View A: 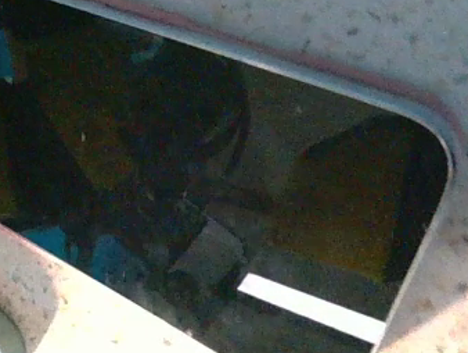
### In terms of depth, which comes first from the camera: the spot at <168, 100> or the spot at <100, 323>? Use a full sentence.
The nearer to the camera, of the spot at <168, 100> and the spot at <100, 323>, is the spot at <168, 100>.

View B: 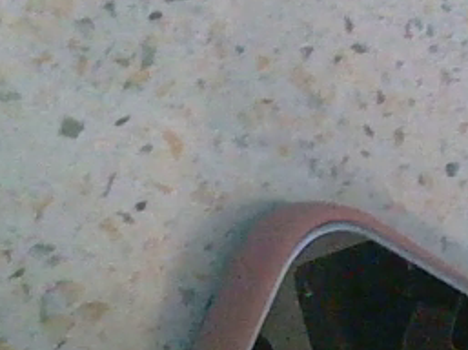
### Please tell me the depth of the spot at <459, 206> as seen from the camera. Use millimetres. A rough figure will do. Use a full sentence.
The estimated depth of the spot at <459, 206> from the camera is 137 millimeters.

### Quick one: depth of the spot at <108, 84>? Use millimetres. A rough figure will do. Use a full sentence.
Relative to the camera, the spot at <108, 84> sits at a depth of 100 millimeters.

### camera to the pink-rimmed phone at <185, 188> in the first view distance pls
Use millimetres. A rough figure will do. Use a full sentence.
From the lens, the pink-rimmed phone at <185, 188> in the first view is about 133 millimeters away.

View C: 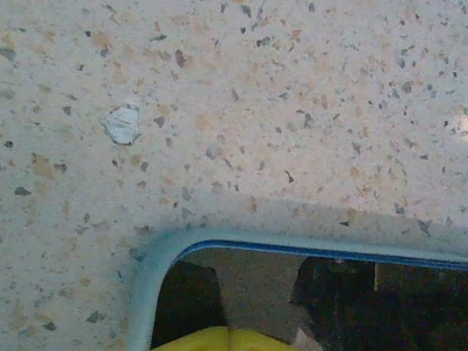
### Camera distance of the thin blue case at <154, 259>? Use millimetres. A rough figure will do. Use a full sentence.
The image puts the thin blue case at <154, 259> at a depth of 95 millimeters.

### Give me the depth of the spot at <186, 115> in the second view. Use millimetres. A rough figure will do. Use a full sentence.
The estimated depth of the spot at <186, 115> in the second view from the camera is 106 millimeters.

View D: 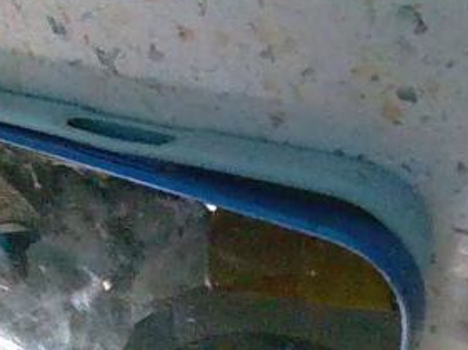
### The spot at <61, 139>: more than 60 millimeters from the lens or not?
yes

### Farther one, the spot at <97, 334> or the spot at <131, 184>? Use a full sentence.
Between the spot at <97, 334> and the spot at <131, 184>, the more distant from the lens is the spot at <97, 334>.

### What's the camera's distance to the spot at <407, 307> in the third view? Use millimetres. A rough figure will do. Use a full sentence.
The image puts the spot at <407, 307> in the third view at a depth of 123 millimeters.

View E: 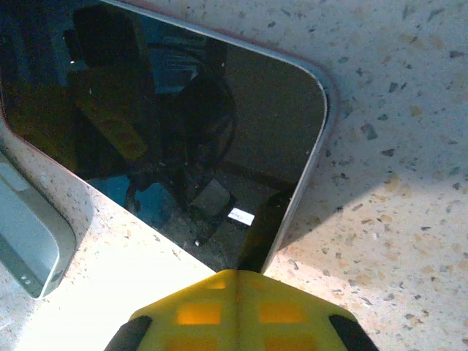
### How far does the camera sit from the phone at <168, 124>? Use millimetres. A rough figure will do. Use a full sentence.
The camera sees the phone at <168, 124> at a depth of 102 millimeters.

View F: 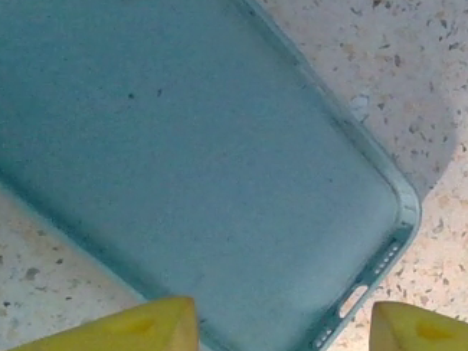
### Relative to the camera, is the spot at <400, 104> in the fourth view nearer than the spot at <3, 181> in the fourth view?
yes

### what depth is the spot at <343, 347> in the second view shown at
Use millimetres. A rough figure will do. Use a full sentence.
The spot at <343, 347> in the second view shown appears at a camera distance of 107 millimeters.

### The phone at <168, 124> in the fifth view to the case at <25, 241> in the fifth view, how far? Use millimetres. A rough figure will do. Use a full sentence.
The case at <25, 241> in the fifth view lies at a distance from the phone at <168, 124> in the fifth view of about 155 millimeters.

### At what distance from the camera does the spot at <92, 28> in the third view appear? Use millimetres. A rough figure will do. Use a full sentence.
The camera is separated from the spot at <92, 28> in the third view by 93 millimeters.

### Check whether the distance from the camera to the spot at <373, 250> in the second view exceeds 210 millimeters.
no

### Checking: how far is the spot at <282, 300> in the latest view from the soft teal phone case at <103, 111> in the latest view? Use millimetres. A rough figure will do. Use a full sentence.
As the crow flies, the spot at <282, 300> in the latest view to the soft teal phone case at <103, 111> in the latest view is 74 millimeters.

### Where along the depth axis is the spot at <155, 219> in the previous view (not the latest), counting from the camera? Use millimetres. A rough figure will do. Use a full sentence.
The spot at <155, 219> in the previous view (not the latest) has a depth from the camera of 119 millimeters.

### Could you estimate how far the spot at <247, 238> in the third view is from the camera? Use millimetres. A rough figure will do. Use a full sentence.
The camera is separated from the spot at <247, 238> in the third view by 103 millimeters.

